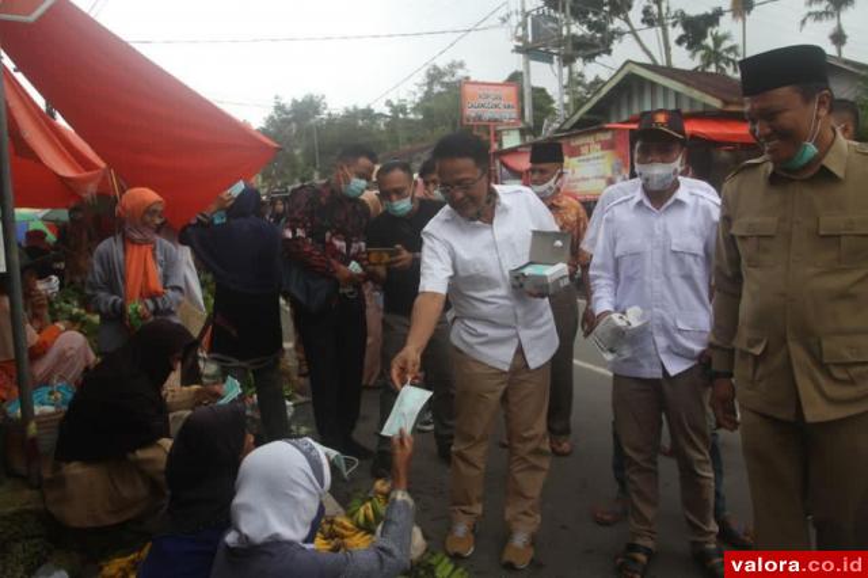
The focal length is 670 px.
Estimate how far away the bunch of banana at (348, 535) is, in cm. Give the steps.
Endpoints: (315, 537), (374, 537)
Physical size ≈ 28.7 cm
Size in the image = 374 - 315 = 59 px
Distance from the camera = focal length · physical size / size in the image = 670 · 28.7 / 59 = 325.9 cm
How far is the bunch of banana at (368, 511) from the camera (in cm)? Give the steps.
Endpoints: (354, 524), (387, 499)
Physical size ≈ 20.9 cm
Size in the image = √((387 - 354)² + (524 - 499)²) = 41 px
Distance from the camera = focal length · physical size / size in the image = 670 · 20.9 / 41 = 341.5 cm
